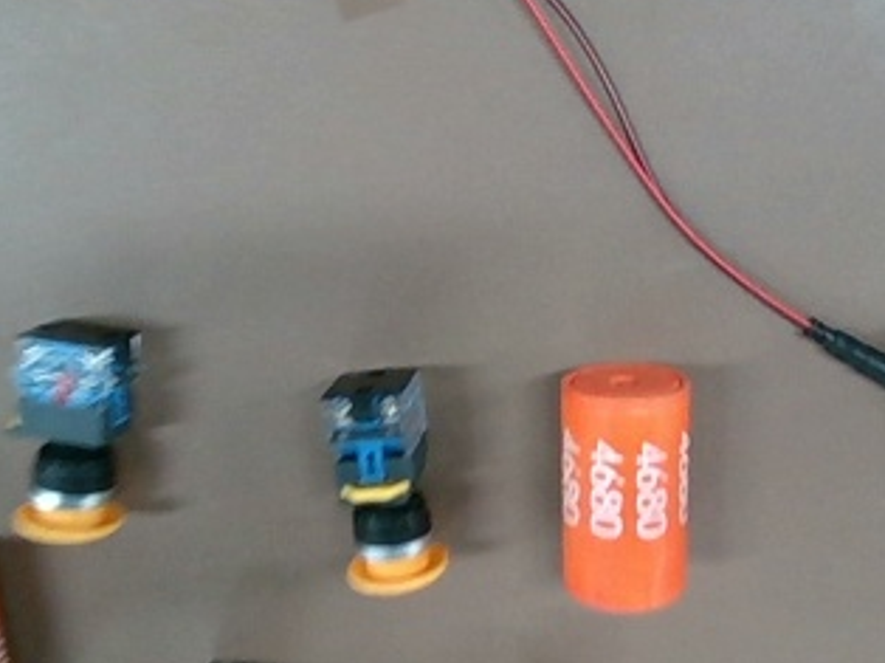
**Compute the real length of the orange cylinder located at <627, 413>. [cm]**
roughly 8.7 cm

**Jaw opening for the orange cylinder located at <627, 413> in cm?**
roughly 4.4 cm

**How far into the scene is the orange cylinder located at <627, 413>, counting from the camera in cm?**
roughly 36.9 cm

